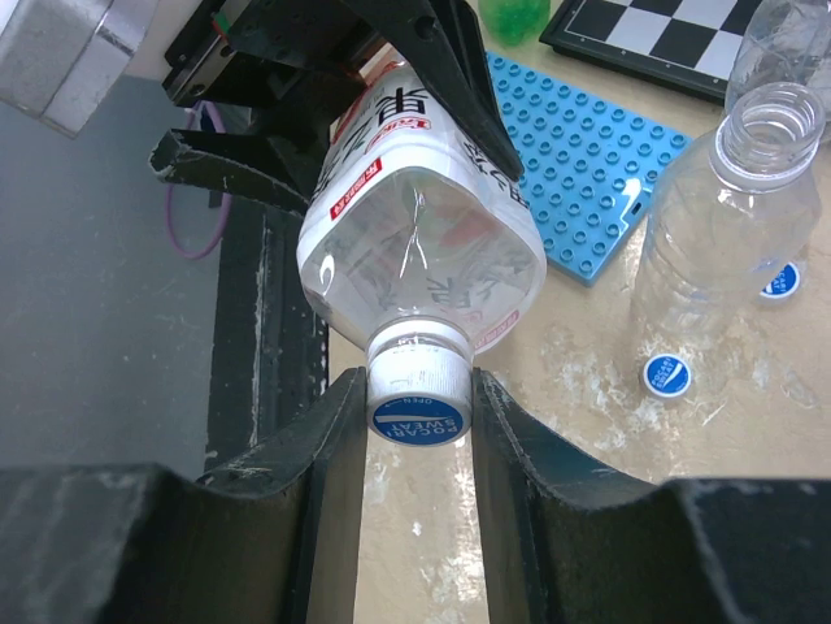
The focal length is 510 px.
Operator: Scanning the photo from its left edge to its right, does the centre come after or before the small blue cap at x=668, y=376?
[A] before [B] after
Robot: [A]
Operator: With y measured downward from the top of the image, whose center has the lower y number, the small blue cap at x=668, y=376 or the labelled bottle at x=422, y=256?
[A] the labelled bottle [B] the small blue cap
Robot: [A]
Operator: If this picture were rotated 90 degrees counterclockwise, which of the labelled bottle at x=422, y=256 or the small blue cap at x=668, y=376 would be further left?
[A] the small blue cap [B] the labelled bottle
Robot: [B]
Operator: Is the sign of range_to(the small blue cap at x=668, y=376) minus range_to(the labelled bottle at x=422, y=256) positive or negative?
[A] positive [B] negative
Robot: [A]
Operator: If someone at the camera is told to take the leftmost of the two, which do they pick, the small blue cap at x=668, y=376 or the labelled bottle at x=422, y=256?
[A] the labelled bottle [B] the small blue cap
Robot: [A]
